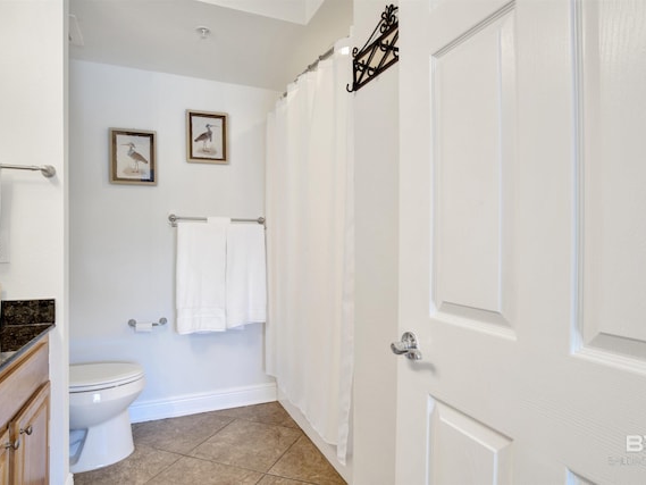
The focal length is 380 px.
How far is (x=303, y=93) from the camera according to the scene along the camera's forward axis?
84.7 inches

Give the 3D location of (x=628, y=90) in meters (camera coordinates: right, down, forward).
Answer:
(0.39, -0.20, 0.48)

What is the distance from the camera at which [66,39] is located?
5.68 ft

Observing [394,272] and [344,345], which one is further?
[344,345]

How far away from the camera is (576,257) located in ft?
1.77

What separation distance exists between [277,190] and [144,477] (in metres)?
1.75

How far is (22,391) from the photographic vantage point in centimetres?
124

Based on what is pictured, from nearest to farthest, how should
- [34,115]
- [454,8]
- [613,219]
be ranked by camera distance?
[613,219]
[454,8]
[34,115]

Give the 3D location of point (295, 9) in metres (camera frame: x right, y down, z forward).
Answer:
(-0.14, -1.20, 1.99)

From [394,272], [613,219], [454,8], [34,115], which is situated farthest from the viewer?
[34,115]

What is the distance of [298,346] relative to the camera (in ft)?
7.45

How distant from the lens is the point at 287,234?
2.40 m

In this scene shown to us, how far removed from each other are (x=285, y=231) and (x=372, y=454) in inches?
57.0

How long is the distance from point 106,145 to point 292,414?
2108mm

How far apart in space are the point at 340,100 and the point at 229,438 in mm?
1997

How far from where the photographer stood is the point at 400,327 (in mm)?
961

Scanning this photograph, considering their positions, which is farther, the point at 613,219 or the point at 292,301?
the point at 292,301

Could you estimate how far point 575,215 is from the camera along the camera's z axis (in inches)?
21.2

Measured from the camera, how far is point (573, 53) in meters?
0.54

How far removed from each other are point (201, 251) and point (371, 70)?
1.75 meters

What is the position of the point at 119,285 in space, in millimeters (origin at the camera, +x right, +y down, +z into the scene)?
(-1310, 279, 2536)

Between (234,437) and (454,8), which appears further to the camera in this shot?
(234,437)

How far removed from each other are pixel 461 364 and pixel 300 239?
5.12ft
